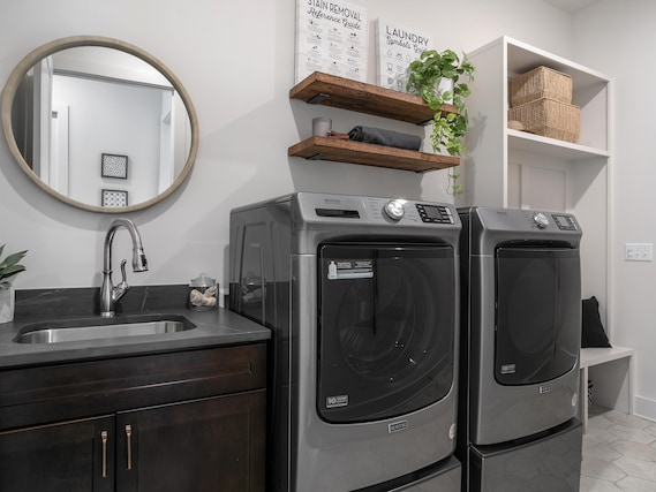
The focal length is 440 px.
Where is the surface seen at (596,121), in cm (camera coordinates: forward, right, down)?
(317, 193, -89)

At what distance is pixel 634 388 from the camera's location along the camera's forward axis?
294cm

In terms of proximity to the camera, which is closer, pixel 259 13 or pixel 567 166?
pixel 259 13

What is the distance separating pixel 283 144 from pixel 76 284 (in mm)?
1090

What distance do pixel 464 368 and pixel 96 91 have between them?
1.83 meters

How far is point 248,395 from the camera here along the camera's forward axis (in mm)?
1434

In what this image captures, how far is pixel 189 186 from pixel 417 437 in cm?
137

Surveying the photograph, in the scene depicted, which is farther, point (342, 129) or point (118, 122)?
point (342, 129)

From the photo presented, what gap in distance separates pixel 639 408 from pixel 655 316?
627 millimetres

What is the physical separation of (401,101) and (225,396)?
5.32ft

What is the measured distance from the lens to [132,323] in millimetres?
1702

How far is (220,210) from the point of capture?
202 cm

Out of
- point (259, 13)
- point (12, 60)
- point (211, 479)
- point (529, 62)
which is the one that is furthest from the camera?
point (529, 62)

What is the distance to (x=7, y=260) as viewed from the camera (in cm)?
153

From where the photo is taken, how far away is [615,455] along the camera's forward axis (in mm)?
2384

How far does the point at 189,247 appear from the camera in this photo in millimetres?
1944

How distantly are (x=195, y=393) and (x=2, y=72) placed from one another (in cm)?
136

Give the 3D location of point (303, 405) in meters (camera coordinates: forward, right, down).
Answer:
(1.35, -0.07, 0.48)

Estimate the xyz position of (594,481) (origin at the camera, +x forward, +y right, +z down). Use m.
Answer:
(2.14, 1.29, 1.14)

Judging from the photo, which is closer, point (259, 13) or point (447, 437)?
point (447, 437)

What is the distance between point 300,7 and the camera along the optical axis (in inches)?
85.3

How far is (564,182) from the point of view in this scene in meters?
3.22

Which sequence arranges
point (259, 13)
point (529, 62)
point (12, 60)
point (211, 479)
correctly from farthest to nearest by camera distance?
point (529, 62), point (259, 13), point (12, 60), point (211, 479)
